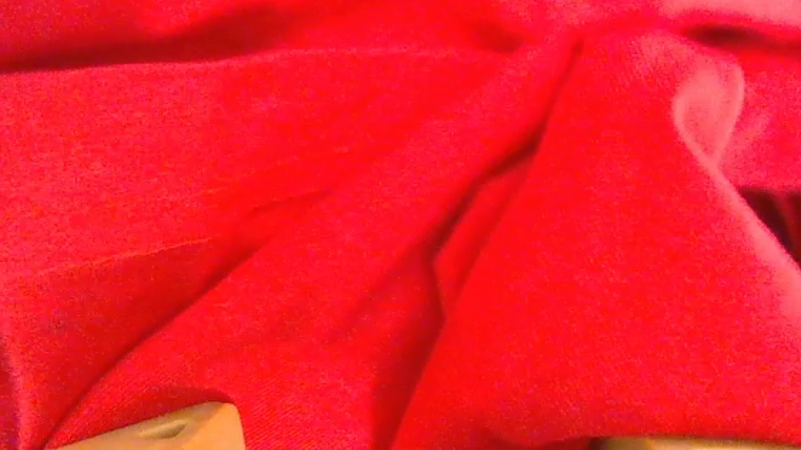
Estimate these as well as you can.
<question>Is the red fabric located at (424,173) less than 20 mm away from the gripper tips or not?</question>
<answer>No.</answer>
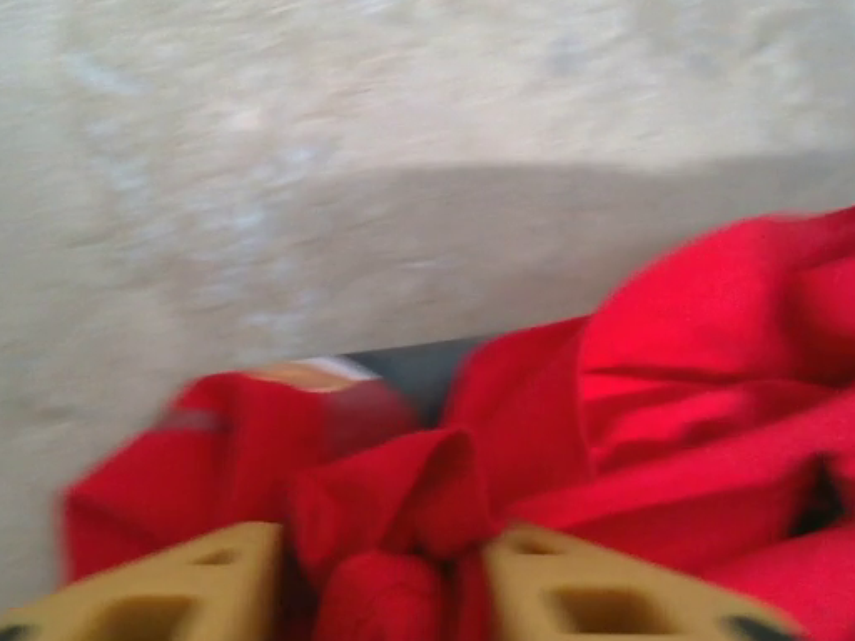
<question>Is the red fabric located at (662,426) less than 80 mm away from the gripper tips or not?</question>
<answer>Yes.</answer>
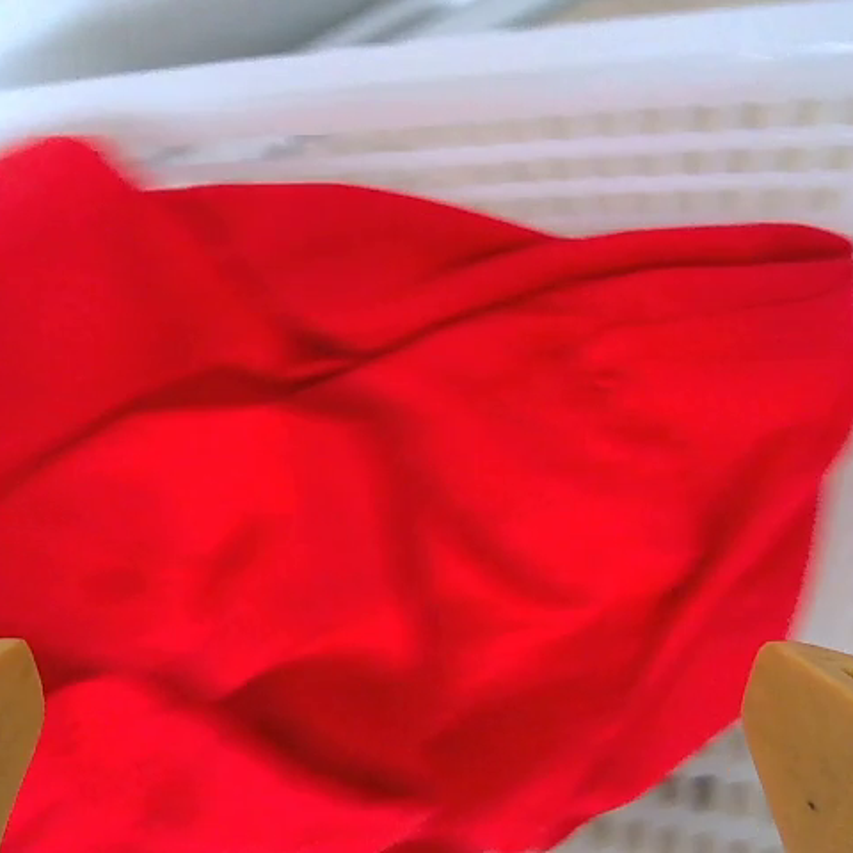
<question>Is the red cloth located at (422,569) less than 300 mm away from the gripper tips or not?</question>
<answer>Yes.</answer>
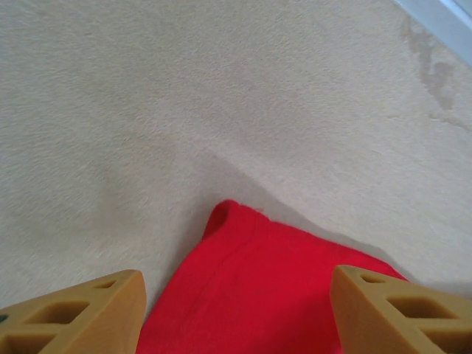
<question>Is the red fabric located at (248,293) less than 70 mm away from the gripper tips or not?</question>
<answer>Yes.</answer>
